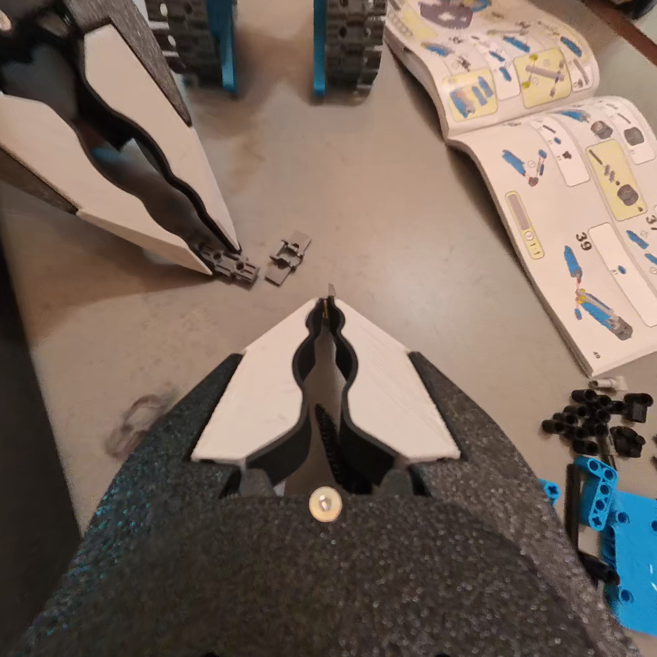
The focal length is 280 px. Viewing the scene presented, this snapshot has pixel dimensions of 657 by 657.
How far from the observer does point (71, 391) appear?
0.499 feet

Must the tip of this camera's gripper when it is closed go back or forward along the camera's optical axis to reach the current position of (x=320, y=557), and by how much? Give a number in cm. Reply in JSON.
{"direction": "back", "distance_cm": 10.7}

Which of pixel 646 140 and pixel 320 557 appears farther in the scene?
pixel 646 140

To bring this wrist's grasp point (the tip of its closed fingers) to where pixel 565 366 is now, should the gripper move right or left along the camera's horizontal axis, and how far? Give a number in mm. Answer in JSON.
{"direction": "right", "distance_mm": 141}

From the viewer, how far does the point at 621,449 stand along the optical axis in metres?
0.147

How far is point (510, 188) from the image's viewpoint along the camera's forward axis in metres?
0.181

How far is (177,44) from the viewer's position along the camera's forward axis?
18.5 cm

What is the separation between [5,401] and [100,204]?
11.0 cm

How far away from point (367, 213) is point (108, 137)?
0.497ft

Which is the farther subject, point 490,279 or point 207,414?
point 490,279

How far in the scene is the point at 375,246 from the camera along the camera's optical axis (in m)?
0.181

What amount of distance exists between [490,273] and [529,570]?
0.169 m

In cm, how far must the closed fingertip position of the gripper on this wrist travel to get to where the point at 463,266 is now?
9.5

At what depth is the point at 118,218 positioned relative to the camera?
129 millimetres

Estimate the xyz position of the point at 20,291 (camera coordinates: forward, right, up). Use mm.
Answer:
(166, -185, 22)

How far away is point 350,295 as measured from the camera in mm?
172

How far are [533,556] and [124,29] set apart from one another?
8.48 inches

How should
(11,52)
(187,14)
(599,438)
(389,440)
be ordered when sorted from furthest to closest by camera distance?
(187,14) → (599,438) → (11,52) → (389,440)

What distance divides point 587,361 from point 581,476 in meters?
0.063

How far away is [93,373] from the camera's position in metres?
0.155

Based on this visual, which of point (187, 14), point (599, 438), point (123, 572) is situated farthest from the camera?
point (187, 14)

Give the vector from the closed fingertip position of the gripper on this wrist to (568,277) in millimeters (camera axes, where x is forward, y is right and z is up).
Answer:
(23, 153, 17)

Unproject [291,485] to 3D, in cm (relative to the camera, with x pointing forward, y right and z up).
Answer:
(14.3, -1.9, -8.1)

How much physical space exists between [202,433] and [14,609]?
136mm

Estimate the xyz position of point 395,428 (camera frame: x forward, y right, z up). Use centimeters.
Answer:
(7.0, 1.7, -2.5)

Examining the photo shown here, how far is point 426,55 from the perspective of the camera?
0.666ft

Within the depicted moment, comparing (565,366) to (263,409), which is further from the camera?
(565,366)
